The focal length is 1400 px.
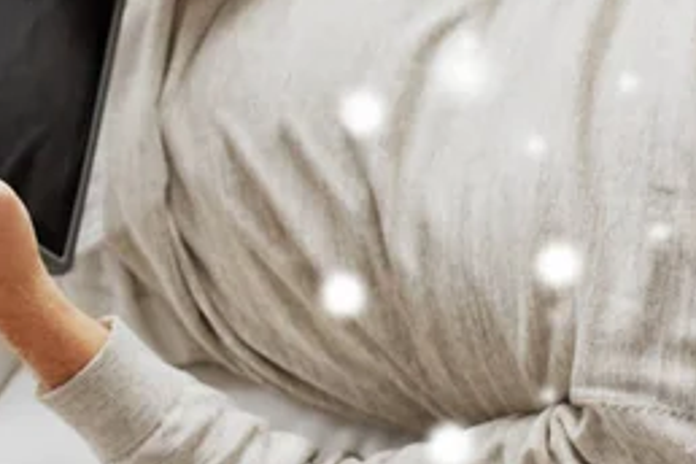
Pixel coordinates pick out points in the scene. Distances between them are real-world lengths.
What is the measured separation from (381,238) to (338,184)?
6 cm

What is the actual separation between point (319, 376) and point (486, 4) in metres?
0.34

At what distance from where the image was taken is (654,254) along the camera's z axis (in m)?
0.99

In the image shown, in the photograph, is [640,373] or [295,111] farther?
[295,111]

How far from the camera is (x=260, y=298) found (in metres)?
1.15

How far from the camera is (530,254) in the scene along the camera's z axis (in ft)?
3.41

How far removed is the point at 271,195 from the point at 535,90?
0.23 metres

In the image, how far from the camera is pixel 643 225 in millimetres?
1004

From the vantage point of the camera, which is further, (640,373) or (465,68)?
(465,68)

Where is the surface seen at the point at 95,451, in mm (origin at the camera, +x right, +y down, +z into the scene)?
(-177, 154, 1030)

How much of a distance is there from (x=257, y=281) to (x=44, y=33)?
10.1 inches

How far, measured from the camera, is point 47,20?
1107mm

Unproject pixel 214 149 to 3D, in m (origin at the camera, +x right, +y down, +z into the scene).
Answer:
(-0.11, -0.07, 1.17)

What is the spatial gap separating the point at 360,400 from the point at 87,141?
1.00 feet

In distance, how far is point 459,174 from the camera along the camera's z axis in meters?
1.09

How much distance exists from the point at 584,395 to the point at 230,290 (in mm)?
330

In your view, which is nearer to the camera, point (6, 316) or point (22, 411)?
point (6, 316)

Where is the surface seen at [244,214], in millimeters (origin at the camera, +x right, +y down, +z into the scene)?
(-83, -15, 1148)

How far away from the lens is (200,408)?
3.42 ft

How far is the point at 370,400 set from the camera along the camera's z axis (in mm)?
1155

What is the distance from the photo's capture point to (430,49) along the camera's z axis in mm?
1160
